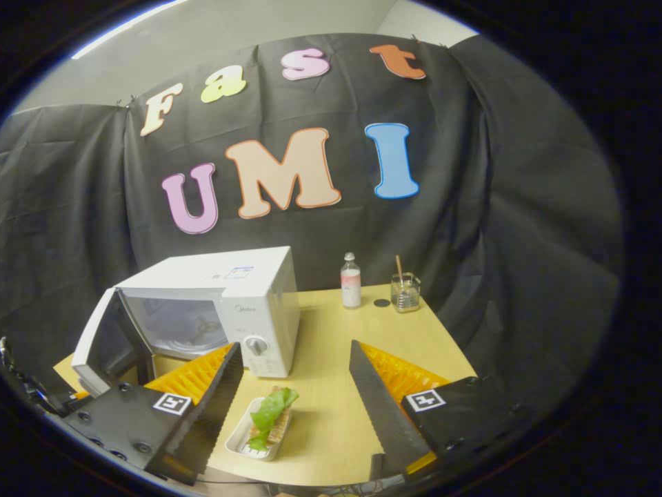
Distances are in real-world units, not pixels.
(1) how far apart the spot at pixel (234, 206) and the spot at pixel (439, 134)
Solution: 822 millimetres
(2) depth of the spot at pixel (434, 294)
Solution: 830 millimetres
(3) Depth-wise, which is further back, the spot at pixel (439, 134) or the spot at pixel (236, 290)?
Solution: the spot at pixel (439, 134)
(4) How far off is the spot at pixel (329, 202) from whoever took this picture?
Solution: 723 millimetres
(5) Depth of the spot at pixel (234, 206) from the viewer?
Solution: 729 millimetres
